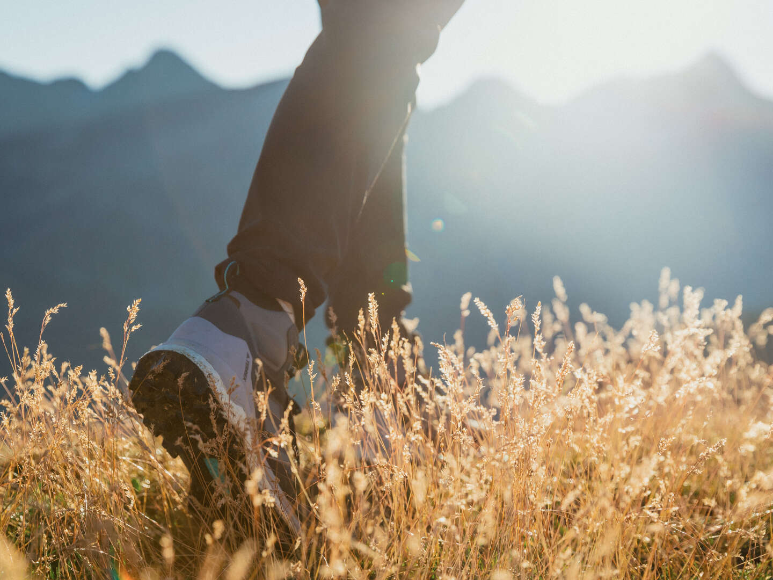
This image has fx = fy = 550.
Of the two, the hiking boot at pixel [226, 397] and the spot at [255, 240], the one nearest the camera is the hiking boot at pixel [226, 397].
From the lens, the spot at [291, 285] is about 66.2 cm away.
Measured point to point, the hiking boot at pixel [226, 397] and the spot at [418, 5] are 51.6 cm apart.
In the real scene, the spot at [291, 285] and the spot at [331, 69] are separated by 26.0 cm, point to point.
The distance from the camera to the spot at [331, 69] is 65.2 cm.
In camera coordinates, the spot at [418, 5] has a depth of 68.4 cm.
